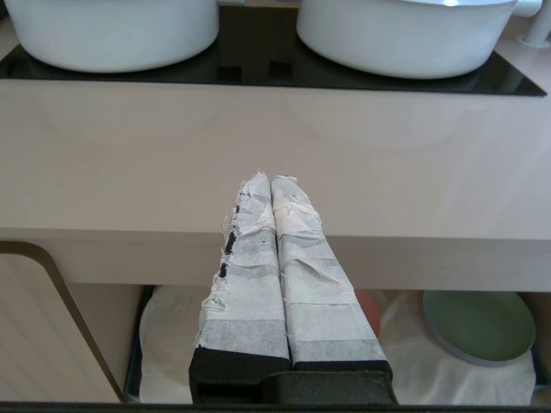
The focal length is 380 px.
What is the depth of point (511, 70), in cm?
59.3
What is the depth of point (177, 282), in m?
0.396
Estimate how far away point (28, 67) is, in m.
0.543
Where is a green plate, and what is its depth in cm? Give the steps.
Pixel: (479, 327)
Edge pixels: (426, 327), (535, 330)
Apparent size = sqrt((535 - 426)^2 + (330 - 327)^2) = 109 px
Real size ≈ 20.3 cm
Depth = focal length * real size / apparent size = 380 * 20.3 / 109 = 70.8 cm
